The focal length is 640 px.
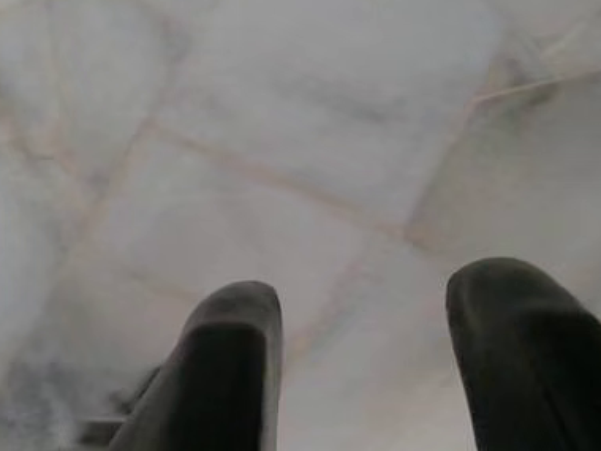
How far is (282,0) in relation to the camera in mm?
695

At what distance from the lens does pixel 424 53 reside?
706mm

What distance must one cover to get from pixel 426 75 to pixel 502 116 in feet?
0.30

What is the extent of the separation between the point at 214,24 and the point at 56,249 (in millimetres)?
287

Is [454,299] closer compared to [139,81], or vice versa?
[454,299]

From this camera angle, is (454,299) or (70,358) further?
(70,358)

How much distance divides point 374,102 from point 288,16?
0.13 m

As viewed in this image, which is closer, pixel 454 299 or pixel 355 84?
pixel 454 299

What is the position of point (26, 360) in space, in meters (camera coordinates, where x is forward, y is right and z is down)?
(0.640, -0.284, 0.138)

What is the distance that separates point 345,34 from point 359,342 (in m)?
0.33

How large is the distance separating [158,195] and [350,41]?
25.8 centimetres

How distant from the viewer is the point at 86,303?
65.1 centimetres

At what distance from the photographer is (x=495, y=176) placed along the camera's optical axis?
708mm

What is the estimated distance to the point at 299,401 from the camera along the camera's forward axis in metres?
0.67

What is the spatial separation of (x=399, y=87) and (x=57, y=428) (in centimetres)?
50.5

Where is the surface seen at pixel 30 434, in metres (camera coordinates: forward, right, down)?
(0.633, -0.278, 0.215)

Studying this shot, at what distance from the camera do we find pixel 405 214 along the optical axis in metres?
0.69

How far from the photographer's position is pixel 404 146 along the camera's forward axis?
69.9 centimetres

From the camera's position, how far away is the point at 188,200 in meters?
0.67

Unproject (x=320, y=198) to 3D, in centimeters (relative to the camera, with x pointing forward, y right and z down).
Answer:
(68.7, 2.0, -2.8)

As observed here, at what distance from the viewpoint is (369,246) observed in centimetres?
68.8
